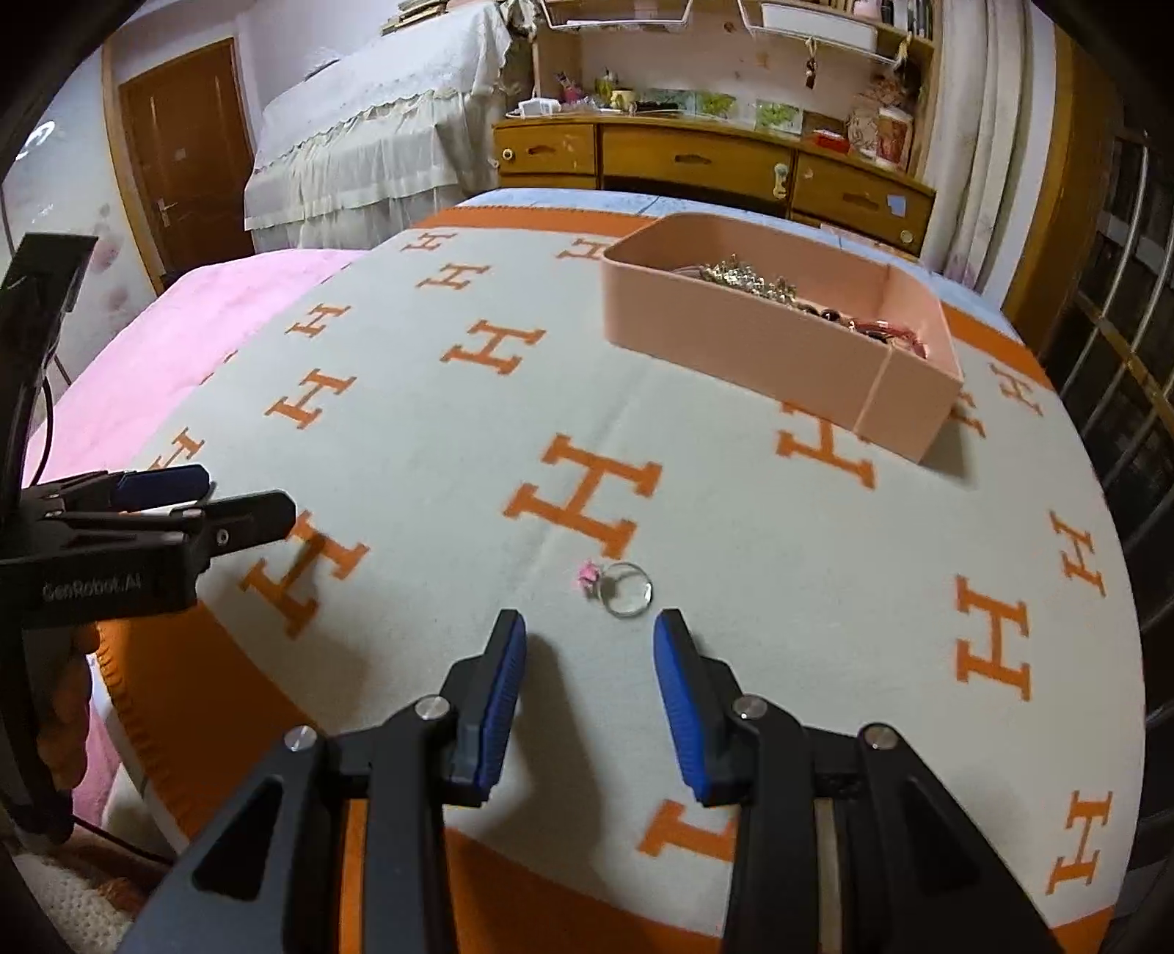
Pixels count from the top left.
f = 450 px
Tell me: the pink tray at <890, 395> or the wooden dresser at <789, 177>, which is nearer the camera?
Going with the pink tray.
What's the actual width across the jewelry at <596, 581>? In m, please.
About 0.022m across.
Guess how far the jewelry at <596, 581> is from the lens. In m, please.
I'd say 0.139m.
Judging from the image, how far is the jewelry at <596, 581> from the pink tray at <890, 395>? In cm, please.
Straight line: 14.2cm.
